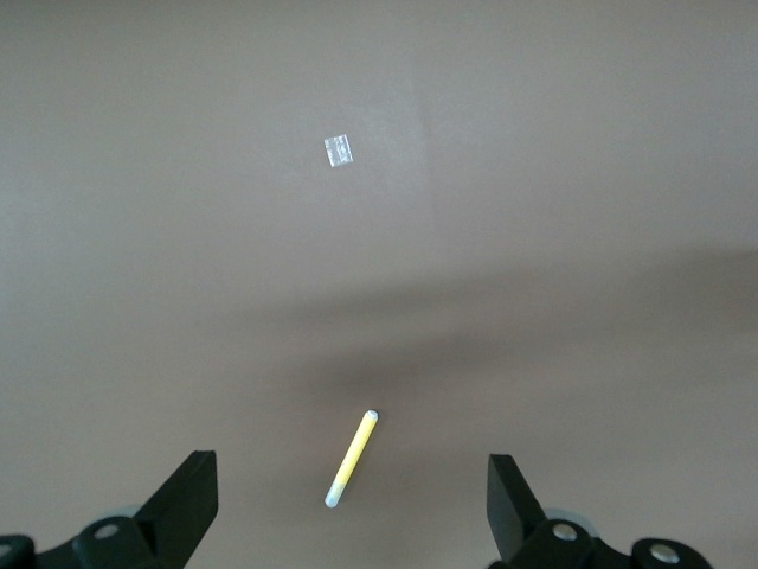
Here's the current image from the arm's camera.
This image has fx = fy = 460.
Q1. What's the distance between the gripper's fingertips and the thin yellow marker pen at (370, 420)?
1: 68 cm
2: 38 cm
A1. 2: 38 cm

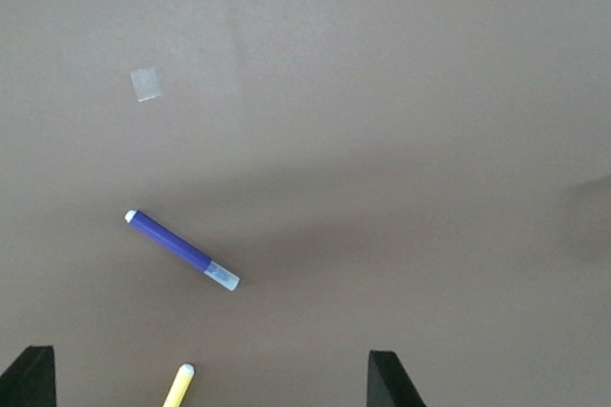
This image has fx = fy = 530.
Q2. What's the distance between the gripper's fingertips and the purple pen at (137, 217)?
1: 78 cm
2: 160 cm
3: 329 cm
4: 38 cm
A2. 4: 38 cm

